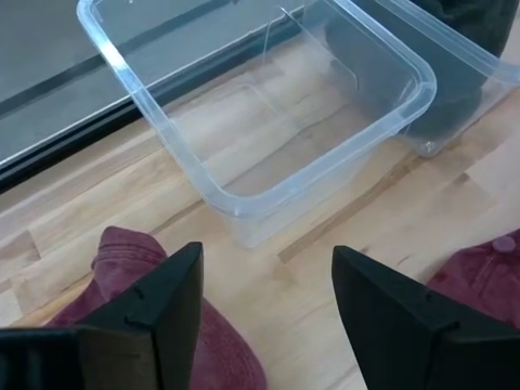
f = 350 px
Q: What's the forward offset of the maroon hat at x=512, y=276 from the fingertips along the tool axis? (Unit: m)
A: Close to 0.170 m.
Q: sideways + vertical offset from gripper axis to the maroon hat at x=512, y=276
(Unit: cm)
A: Move 23.1 cm to the right and 11.5 cm down.
